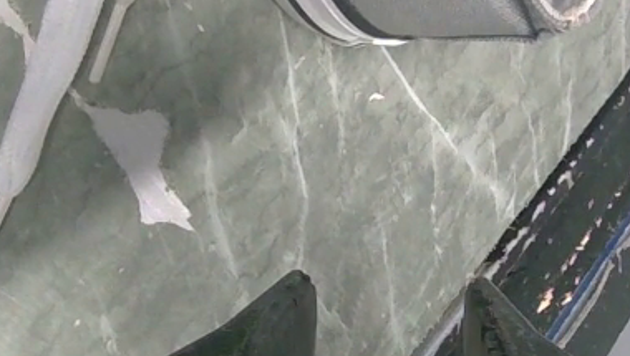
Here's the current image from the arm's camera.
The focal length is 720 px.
In terms of distance from the camera, does the spot at 315,148 exceed the spot at 222,353? Reply YES or NO. Answer: YES
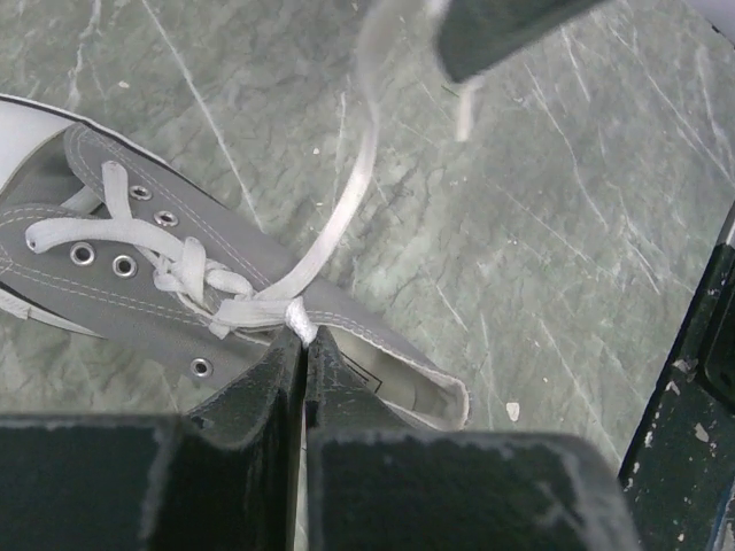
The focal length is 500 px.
In terms of distance from the camera, does the spot at 118,74 exceed the spot at 726,162? Reply YES or NO. Answer: NO
